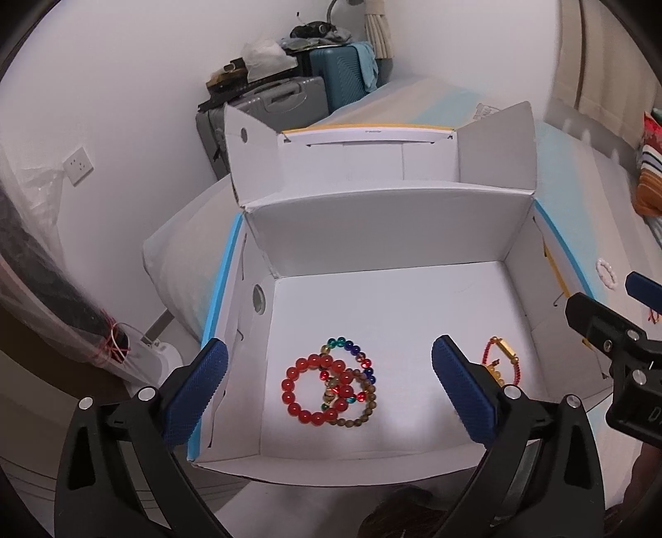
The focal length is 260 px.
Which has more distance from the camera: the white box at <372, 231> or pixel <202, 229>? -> pixel <202, 229>
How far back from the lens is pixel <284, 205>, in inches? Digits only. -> 9.5
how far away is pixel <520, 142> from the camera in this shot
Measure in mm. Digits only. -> 222
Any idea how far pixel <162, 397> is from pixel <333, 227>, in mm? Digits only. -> 230
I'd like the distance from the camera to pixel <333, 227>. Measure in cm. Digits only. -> 26.6
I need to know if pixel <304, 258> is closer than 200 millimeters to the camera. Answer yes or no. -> No
